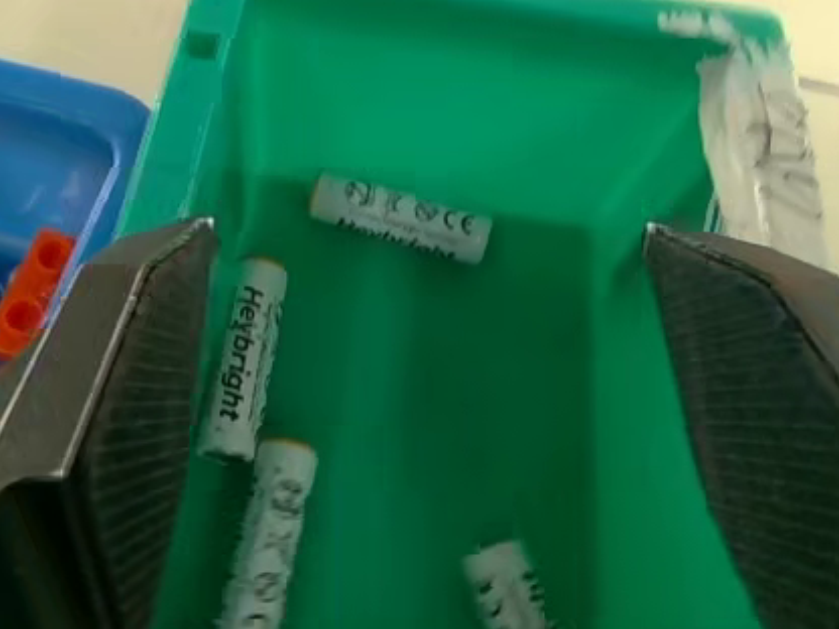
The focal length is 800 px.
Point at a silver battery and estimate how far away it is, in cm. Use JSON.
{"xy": [234, 412], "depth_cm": 18.1}
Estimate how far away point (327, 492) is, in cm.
18.8
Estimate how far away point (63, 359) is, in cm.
6.6
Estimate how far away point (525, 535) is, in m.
0.185
